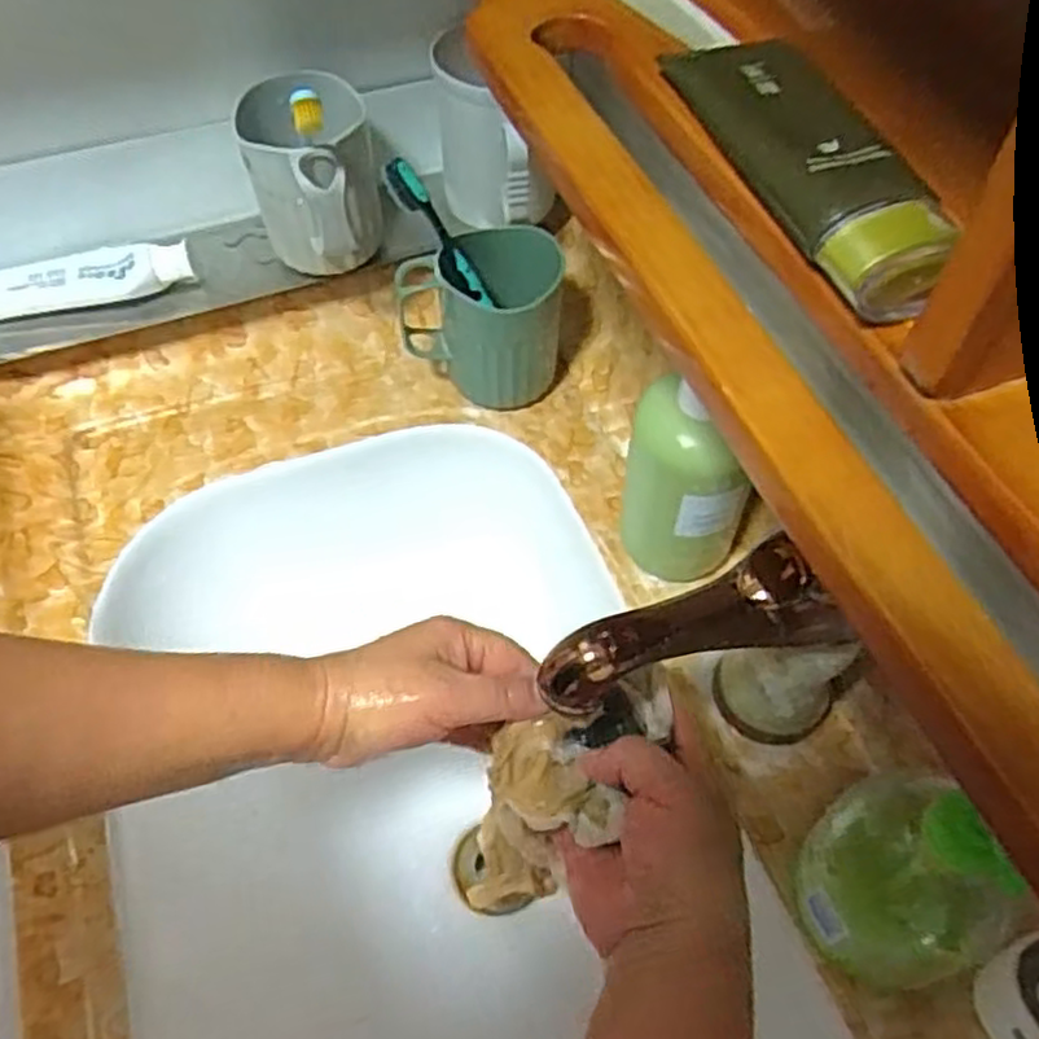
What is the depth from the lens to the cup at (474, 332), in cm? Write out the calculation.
Opposite edges: (489, 229), (489, 409)
Physical size parallel to the image plane ≈ 12.7 cm
Size in pixels = 409 − 229 = 180 px
Focal length ≈ 880 px
Depth = focal length × physical size ÷ size in pixels = 880 × 12.7 ÷ 180 = 62.1 cm
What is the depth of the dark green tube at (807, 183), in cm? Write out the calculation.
Opposite edges: (684, 52), (918, 314)
Physical size parallel to the image plane ≈ 13.1 cm
Size in pixels = √((918 − 684)² + (314 − 52)²) = 351 px
Depth = focal length × physical size ÷ size in pixels = 880 × 13.1 ÷ 351 = 32.8 cm
